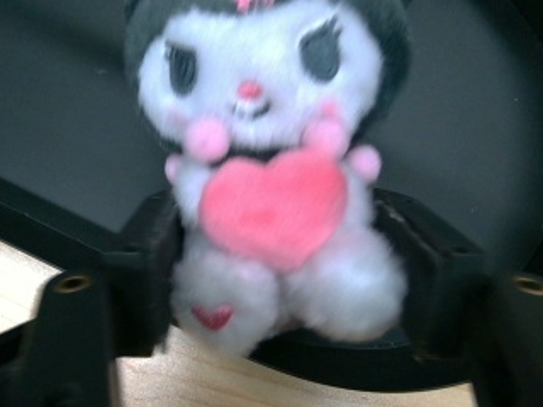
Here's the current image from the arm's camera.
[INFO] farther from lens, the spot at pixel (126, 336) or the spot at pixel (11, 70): The spot at pixel (11, 70)
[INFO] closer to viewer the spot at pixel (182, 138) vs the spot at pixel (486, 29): The spot at pixel (182, 138)
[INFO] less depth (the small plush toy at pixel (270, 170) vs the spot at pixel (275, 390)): The small plush toy at pixel (270, 170)
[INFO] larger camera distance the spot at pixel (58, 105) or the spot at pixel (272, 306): The spot at pixel (58, 105)
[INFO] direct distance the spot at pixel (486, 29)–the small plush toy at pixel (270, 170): 4.5 inches
